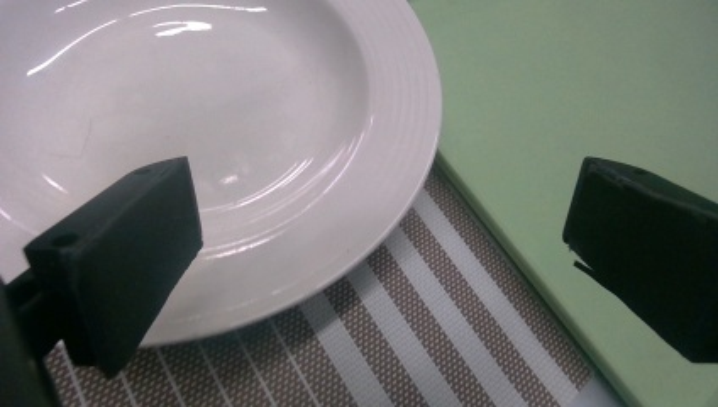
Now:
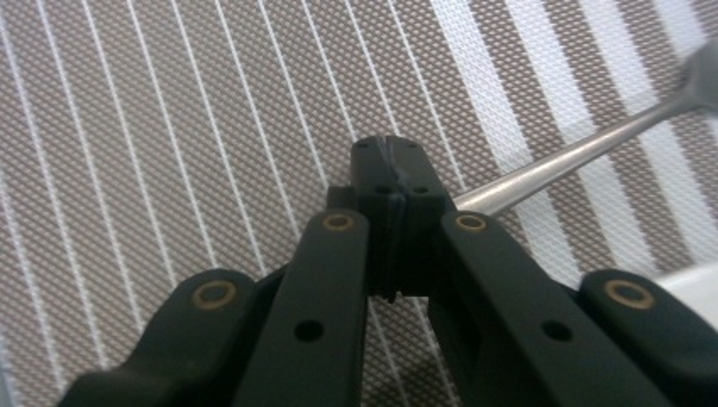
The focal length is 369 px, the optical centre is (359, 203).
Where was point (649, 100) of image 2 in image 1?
out of view
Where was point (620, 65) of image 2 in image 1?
out of view
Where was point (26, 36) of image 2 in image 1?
out of view
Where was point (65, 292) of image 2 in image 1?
out of view
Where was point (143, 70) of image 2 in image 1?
out of view
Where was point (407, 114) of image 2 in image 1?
out of view
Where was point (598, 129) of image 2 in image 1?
out of view
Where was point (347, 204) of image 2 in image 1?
out of view
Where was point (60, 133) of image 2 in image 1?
out of view
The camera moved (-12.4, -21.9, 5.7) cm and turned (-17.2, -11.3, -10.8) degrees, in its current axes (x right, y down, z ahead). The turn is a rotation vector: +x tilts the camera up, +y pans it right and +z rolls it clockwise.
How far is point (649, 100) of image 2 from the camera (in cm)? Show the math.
Match in image 1: out of view, so can't triangulate
Depth ≈ 11.1 cm
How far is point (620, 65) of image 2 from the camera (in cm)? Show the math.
Match in image 1: out of view, so can't triangulate
Depth ≈ 11.2 cm
